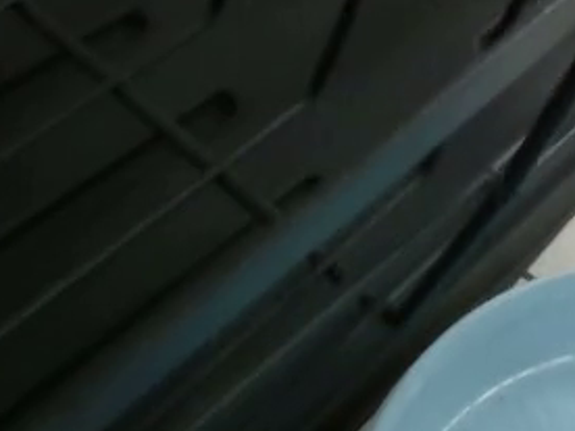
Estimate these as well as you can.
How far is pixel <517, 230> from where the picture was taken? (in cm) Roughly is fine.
31
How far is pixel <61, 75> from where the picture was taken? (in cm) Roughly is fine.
30
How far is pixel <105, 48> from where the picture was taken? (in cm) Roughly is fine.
31
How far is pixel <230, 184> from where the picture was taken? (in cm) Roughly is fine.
30
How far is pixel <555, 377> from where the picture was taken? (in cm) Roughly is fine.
29
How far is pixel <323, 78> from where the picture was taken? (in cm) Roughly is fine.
32
